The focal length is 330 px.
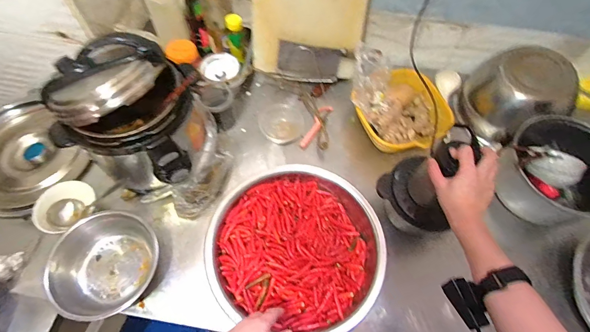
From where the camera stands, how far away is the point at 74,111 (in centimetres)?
55.6

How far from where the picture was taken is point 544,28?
691 mm

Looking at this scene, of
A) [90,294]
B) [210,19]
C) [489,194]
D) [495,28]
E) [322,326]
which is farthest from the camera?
[210,19]

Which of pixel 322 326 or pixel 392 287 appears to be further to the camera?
pixel 392 287

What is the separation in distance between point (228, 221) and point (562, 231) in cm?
62.6

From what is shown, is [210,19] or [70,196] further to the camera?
[210,19]

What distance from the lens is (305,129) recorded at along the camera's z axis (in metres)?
0.788

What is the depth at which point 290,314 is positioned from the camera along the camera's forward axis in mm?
544

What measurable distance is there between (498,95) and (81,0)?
89.6 centimetres

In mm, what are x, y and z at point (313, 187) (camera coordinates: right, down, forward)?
(37, 45, 668)

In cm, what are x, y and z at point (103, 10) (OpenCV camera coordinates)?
(-43.6, -35.5, 74.1)

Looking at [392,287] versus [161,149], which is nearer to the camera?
[161,149]

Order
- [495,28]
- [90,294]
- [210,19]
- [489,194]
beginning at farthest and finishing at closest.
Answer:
1. [210,19]
2. [495,28]
3. [90,294]
4. [489,194]

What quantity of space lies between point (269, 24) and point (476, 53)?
497 mm

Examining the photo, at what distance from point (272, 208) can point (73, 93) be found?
1.332ft

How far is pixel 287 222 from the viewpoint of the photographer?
0.620m

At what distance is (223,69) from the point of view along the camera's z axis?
814mm

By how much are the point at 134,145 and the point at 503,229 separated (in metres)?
0.737

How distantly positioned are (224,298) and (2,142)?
2.150 ft

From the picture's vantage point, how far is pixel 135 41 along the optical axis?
22.62 inches

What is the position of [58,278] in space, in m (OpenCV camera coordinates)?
(-0.419, 0.199, 0.575)

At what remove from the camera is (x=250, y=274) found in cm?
56.4

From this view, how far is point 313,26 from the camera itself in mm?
735
